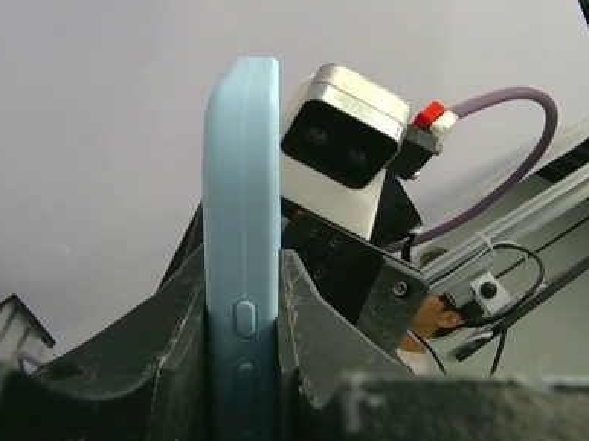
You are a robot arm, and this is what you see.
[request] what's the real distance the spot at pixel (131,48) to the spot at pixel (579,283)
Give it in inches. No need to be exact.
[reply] 132 inches
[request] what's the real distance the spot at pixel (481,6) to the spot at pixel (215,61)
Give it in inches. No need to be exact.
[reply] 15 inches
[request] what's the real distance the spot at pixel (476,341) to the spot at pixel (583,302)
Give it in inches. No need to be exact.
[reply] 118 inches
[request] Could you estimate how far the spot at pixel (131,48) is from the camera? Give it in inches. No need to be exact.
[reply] 29 inches
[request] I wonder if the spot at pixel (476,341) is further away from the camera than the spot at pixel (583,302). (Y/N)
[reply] N
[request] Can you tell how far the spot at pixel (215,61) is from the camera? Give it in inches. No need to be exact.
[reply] 30 inches
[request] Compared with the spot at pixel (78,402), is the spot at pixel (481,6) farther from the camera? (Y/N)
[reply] Y
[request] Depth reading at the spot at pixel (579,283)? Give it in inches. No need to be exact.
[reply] 138 inches
